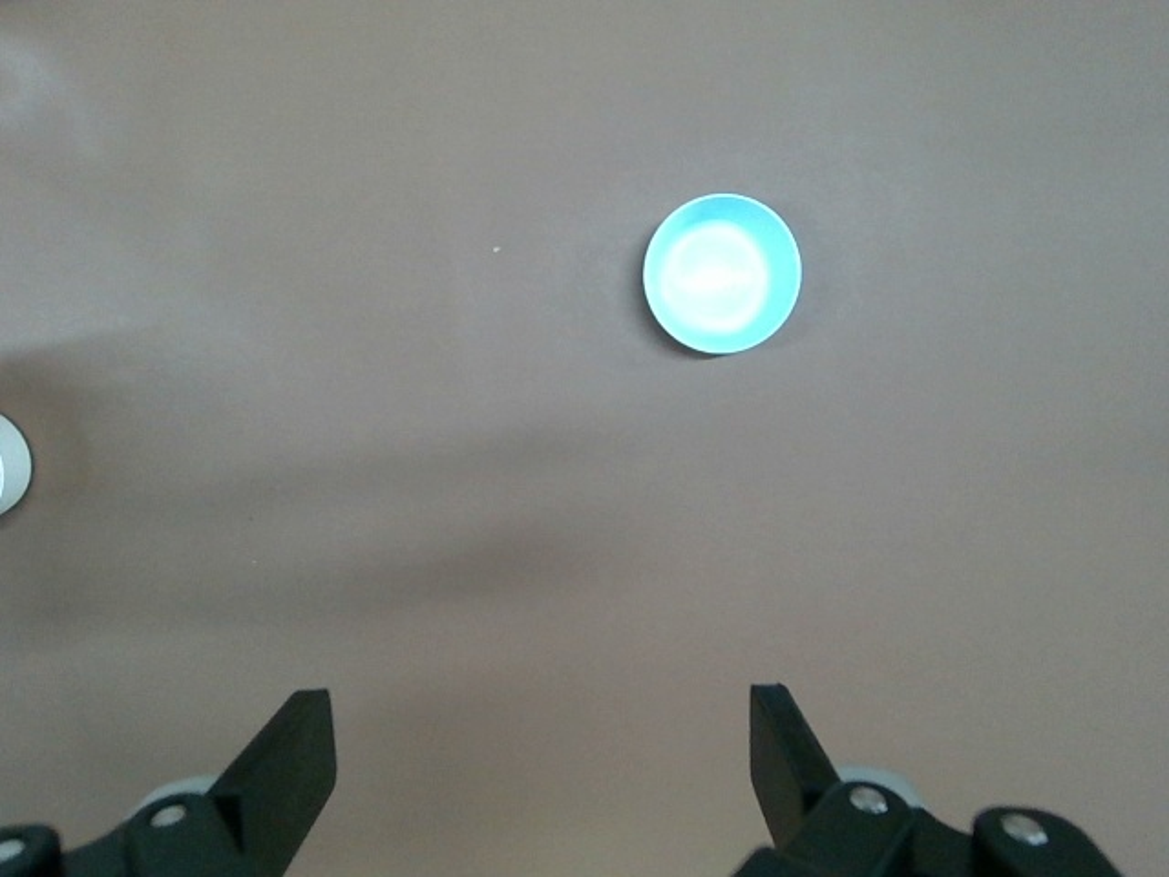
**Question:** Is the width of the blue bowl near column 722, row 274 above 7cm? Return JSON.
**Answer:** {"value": true}

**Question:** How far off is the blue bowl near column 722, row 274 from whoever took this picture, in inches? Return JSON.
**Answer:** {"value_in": 22.6}

